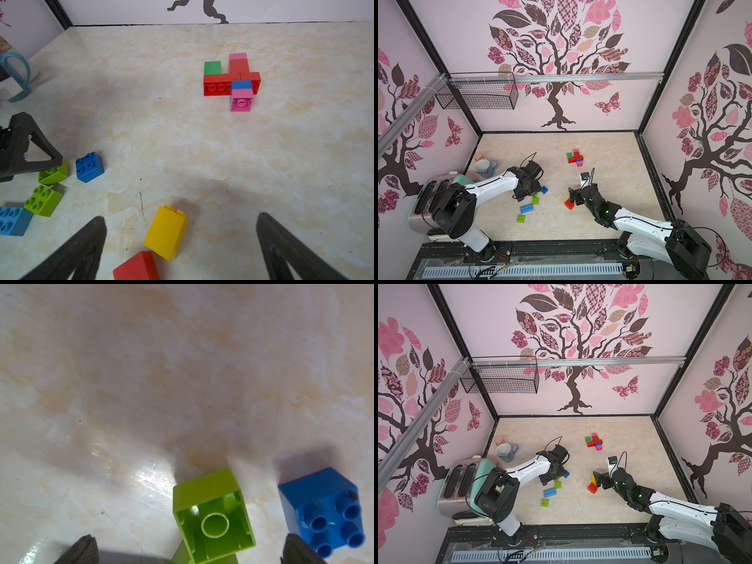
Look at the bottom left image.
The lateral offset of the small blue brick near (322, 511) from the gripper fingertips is 7 centimetres to the right.
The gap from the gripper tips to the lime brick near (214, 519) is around 2 centimetres.
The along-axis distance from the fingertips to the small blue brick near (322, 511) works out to 2 centimetres.
